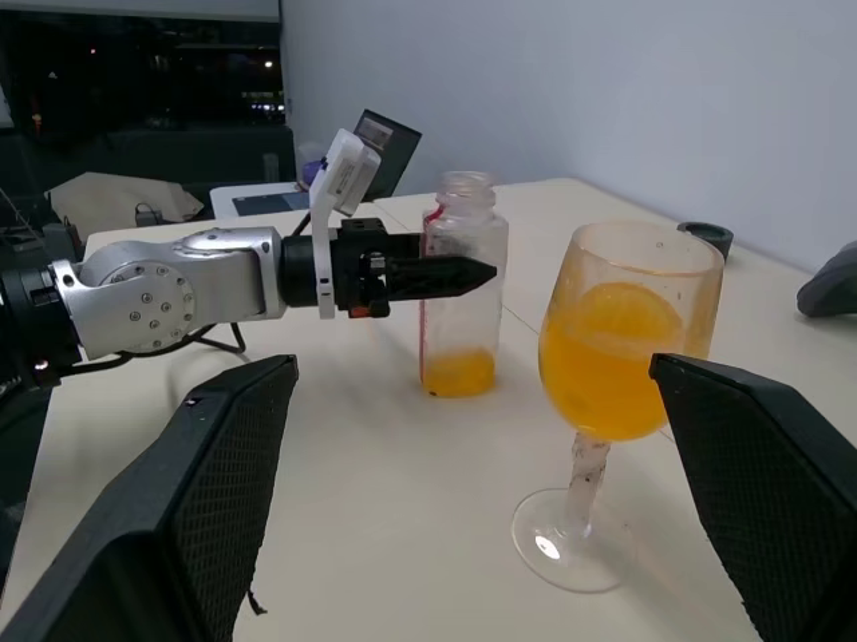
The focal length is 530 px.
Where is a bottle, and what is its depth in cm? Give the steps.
Position in the image: (462, 305)
Edge pixels: (460, 396), (467, 172)
Size in pixels = sqrt((467 - 460)**2 + (396 - 172)**2) = 224 px
Physical size ~ 16.7 cm
Depth = focal length * physical size / size in pixels = 530 * 16.7 / 224 = 39.5 cm
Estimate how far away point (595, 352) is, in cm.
20.8
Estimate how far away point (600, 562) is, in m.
0.289
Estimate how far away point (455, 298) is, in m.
0.363
